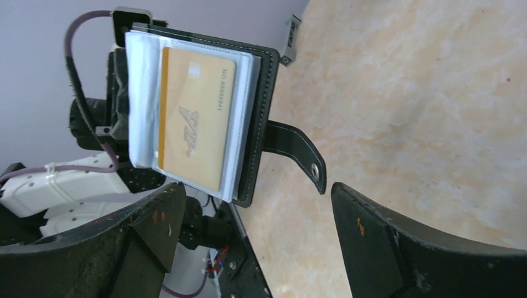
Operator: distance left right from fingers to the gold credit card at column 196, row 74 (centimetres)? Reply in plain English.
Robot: Around 3.7 cm left.
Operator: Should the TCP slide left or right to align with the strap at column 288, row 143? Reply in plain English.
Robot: I'd say right.
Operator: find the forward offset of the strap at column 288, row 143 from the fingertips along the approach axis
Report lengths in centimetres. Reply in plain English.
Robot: About 4.3 cm.
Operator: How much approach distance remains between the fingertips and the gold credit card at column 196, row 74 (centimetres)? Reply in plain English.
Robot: Roughly 6.2 cm ahead of the tips.
